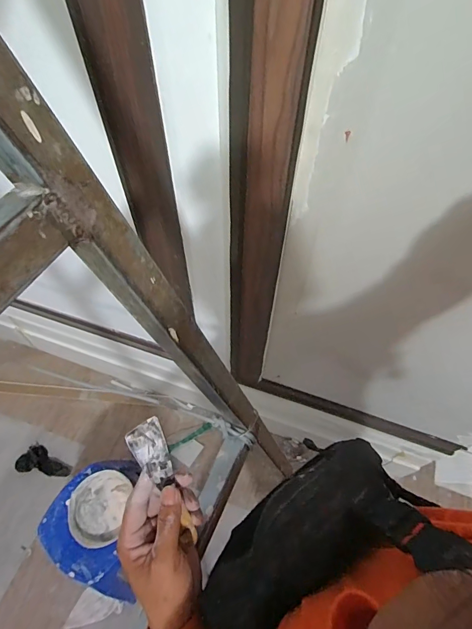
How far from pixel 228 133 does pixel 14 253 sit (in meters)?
0.41

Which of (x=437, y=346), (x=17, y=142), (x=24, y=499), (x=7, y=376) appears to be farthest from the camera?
(x=7, y=376)

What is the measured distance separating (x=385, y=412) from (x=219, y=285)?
24.75 inches

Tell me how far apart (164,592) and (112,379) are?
1.42 m

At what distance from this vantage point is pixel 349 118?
0.45 metres

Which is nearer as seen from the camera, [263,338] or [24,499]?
[263,338]

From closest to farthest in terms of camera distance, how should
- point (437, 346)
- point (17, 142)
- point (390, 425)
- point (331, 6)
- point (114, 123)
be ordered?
point (17, 142)
point (331, 6)
point (114, 123)
point (437, 346)
point (390, 425)

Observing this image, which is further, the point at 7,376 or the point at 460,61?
the point at 7,376

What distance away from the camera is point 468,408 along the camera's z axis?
90.6 cm

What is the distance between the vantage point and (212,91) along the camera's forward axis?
1.528 ft

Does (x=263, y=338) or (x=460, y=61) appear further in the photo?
(x=263, y=338)

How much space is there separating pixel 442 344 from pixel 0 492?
1.59m

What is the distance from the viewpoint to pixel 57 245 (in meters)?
0.20

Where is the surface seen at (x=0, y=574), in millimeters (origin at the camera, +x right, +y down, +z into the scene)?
(-804, 888, 1271)

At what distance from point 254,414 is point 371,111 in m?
0.40

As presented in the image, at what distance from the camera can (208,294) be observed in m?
0.90

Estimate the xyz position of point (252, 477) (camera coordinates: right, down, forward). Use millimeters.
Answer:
(64, 616, 1407)

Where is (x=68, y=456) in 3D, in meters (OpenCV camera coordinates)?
(-0.660, 0.559, 1.465)

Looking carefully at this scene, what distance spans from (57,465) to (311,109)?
1.52 m

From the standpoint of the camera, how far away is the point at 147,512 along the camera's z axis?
0.40 meters

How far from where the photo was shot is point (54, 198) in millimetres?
187

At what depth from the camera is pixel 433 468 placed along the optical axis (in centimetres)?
153.1

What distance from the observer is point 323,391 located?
3.634 ft
